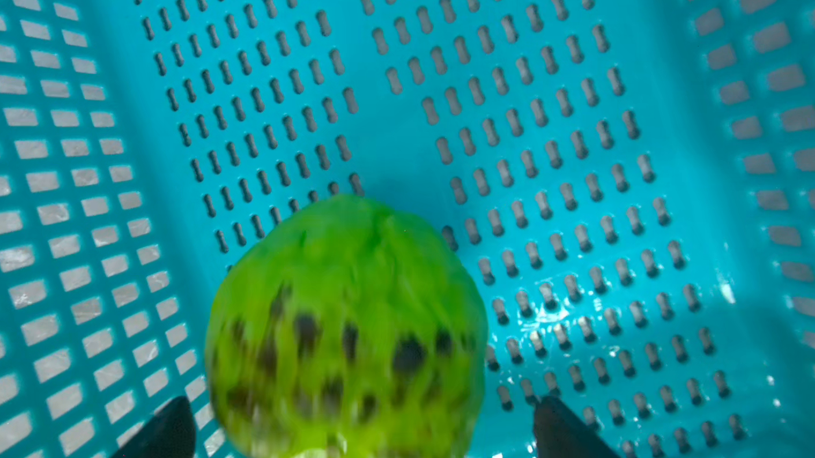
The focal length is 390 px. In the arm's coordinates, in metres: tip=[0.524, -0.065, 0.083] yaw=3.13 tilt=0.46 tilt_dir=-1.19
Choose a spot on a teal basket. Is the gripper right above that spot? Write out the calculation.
Teal basket: at (605, 59)
Going straight down, the gripper lands at: (360, 416)
Error right in the image ≈ 0.076 m
Error up in the image ≈ 0.092 m
Image right, in the arm's axes = (cos(yaw), sin(yaw)) = (cos(3.13), sin(3.13)) = (-1.000, 0.012)
Image up, in the arm's axes = (-sin(yaw), cos(yaw)) = (-0.012, -1.000)
Move = error right × image right + error up × image up = 0.076 × (-1.000, 0.012) + 0.092 × (-0.012, -1.000) = (-0.077, -0.091) m
Goal = tip + move = (0.524, -0.065) + (-0.077, -0.091) = (0.447, -0.156) m
Length of the move = √((-0.077)² + (-0.091)²) = 0.119 m
Lined up (within 0.02 m)? 0.119 ≥ 0.02, so no
